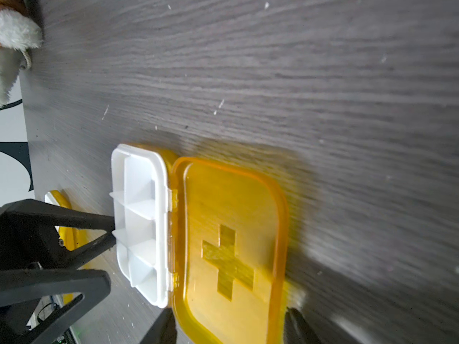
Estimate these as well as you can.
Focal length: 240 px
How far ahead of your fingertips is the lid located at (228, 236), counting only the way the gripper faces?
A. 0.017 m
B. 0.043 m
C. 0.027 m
C

